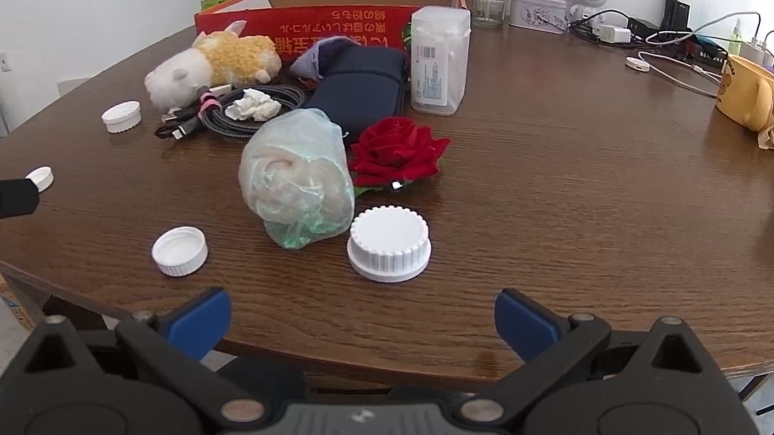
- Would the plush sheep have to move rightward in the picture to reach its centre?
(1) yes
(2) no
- (1) yes
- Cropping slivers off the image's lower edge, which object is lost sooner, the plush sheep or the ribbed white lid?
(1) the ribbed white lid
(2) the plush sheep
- (1) the ribbed white lid
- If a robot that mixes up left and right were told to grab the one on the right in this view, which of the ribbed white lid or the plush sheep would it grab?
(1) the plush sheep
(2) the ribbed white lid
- (1) the plush sheep
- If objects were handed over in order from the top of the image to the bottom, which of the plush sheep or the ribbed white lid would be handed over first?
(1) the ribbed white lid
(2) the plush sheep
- (2) the plush sheep
